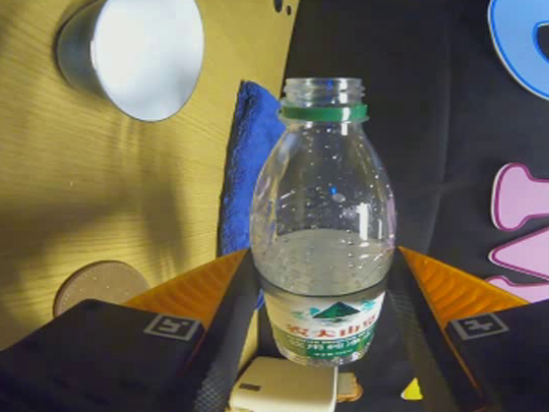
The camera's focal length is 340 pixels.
How wide is the bottle near x=324, y=197 where the fingers would close on it?
About 6 centimeters

From where this photo was taken, how far away is the bottle near x=324, y=197?
About 12 centimeters

